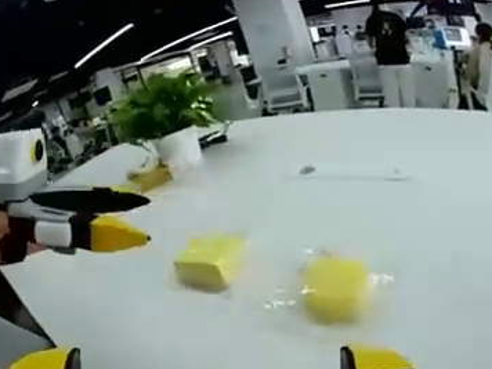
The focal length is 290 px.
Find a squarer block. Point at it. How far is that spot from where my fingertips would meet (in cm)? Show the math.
Where the fingertips would meet: at (233, 342), depth: about 12.8 cm
Squarer block: at (210, 261), depth: about 40.2 cm
Ahead = object depth - fingertip depth = 40.2 - 12.8 = 27.4 cm
Right of the fingertips: about -1.0 cm
Down from the fingertips: about -0.2 cm
Straight-line distance = sqrt(ahead^2 + right^2 + down^2) = sqrt(27.4^2 + (-1.0)^2 + (-0.2)^2) = 27.4 cm
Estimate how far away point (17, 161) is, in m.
0.22
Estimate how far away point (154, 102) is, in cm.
82.1
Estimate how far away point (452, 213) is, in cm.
35.0
